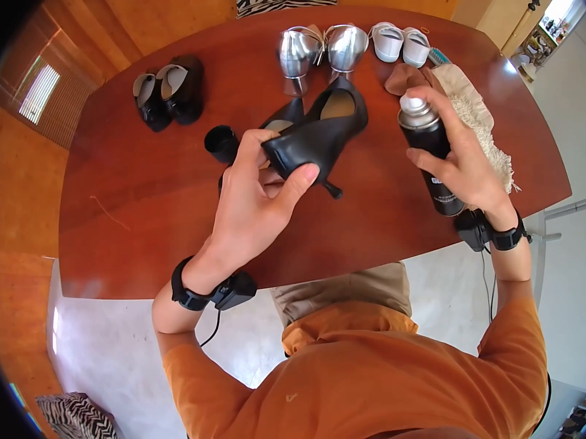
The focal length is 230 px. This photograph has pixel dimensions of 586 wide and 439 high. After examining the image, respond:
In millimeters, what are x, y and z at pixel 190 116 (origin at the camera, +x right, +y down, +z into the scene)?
(-217, -211, 401)

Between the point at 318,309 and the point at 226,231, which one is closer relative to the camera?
the point at 226,231

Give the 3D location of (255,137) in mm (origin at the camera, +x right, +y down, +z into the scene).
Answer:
(-32, -67, 176)

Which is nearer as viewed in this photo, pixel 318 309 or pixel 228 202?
pixel 228 202

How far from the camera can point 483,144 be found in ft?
1.062

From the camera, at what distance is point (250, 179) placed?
172 mm

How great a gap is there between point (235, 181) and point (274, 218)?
4.2cm

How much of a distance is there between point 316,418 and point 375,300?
398 mm

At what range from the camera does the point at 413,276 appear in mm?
989

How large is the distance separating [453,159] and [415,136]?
0.045m

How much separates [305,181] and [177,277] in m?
0.165

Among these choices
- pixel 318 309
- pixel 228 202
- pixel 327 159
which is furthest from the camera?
pixel 318 309

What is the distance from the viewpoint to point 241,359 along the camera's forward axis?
1.019 m

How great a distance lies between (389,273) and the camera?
1.706ft

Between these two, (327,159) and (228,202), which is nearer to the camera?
(228,202)

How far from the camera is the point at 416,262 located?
0.987 m

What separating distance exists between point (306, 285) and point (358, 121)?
0.403 m

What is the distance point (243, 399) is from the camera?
0.589 ft

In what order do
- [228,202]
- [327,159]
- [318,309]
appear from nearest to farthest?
[228,202]
[327,159]
[318,309]

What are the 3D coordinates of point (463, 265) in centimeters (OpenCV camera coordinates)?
(93.5, 25.9, 96.5)

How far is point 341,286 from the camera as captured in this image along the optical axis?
524mm

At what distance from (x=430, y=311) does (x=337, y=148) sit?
116.8cm

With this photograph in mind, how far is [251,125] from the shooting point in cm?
40.0
